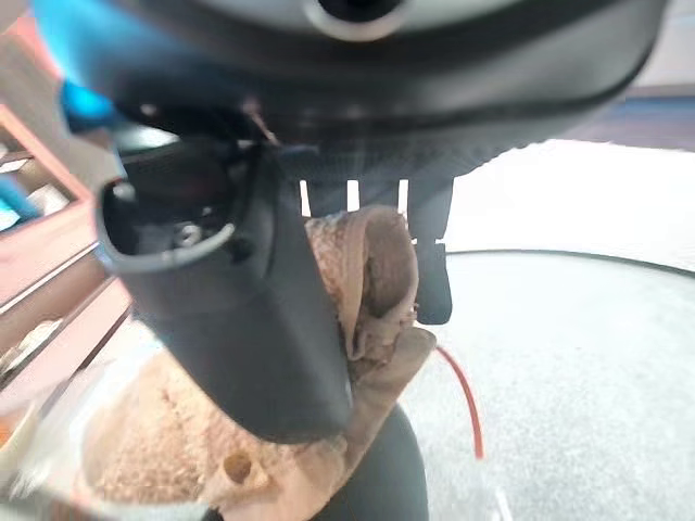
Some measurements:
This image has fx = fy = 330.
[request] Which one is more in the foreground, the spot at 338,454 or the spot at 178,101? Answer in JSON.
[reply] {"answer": "spot at 178,101"}
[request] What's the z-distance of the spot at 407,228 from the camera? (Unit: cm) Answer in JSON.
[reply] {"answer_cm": 9.3}
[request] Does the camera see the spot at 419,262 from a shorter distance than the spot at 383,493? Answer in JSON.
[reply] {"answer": true}
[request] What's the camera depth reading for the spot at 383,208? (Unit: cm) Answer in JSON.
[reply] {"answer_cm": 8.9}
